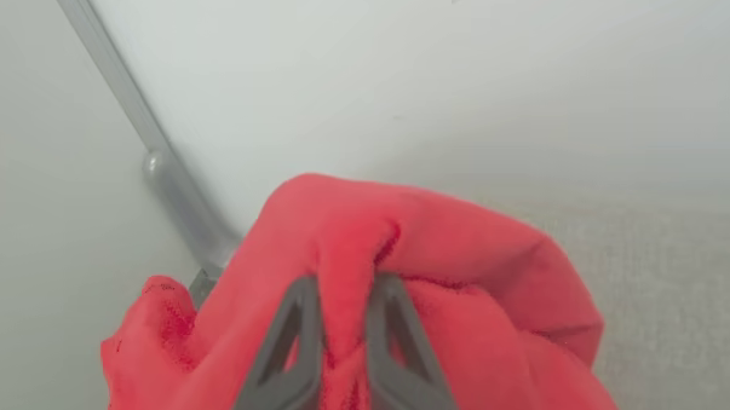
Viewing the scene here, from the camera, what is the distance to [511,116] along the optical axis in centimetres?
50.0

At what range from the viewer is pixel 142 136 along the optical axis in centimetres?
63.8

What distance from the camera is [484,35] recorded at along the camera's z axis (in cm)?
46.0

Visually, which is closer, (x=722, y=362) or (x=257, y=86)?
(x=722, y=362)

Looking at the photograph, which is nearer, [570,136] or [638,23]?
[638,23]

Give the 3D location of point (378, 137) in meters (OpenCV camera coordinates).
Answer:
(0.013, -0.065, 0.574)

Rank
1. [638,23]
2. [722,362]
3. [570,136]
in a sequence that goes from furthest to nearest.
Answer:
[570,136] → [638,23] → [722,362]

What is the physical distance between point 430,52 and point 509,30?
0.221 ft

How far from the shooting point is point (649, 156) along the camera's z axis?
0.474m

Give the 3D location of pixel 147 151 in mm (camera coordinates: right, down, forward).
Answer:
(-236, -58, 650)

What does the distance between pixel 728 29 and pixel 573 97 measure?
0.113m

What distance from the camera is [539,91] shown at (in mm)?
473

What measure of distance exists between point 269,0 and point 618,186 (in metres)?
0.336

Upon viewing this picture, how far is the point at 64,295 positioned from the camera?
566 millimetres

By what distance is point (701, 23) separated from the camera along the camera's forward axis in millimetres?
393

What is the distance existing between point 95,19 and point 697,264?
0.537 m

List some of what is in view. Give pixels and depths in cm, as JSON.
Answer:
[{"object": "metal strip", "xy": [119, 85], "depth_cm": 59.7}, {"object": "pale wall", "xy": [569, 13], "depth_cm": 42.4}]

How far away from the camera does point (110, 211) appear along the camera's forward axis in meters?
0.608
